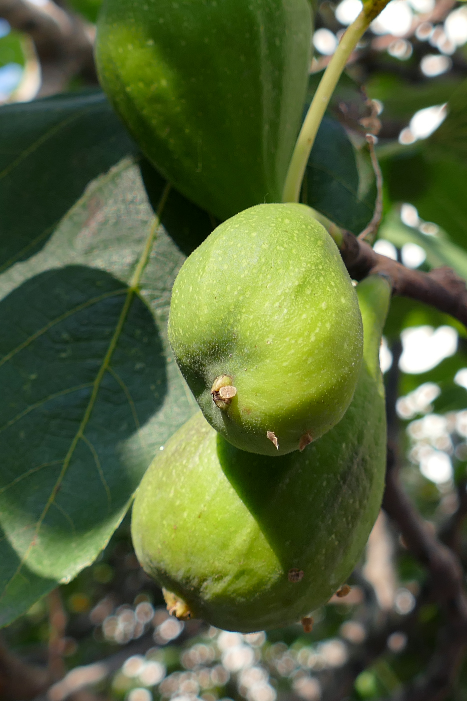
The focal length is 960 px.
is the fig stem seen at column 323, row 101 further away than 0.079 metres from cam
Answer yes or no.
yes
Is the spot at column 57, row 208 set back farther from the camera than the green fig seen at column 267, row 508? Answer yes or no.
yes
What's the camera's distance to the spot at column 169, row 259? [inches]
8.8 inches
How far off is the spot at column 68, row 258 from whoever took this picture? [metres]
0.223 metres
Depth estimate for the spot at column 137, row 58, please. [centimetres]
19.0 centimetres
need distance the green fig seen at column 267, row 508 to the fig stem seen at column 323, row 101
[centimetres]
8.1 centimetres
